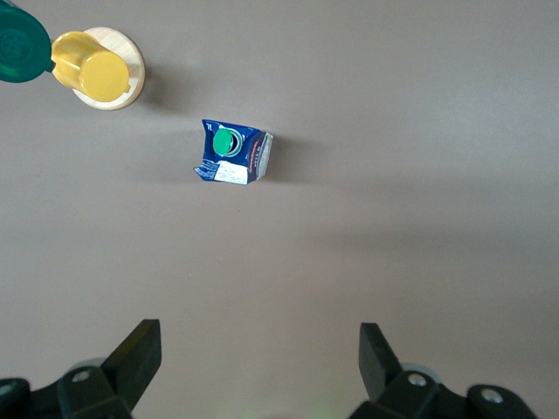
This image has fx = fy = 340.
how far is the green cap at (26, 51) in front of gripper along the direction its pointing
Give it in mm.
170 mm or so.
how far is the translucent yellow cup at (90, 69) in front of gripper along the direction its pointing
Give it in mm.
275 mm or so.
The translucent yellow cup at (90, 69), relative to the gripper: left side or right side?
Pretty sure it's left.
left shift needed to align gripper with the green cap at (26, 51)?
Yes
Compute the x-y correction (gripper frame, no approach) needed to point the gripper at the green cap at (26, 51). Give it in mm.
Move the gripper 230 mm left and 200 mm up.
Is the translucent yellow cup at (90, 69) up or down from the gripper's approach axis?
The gripper should go up.
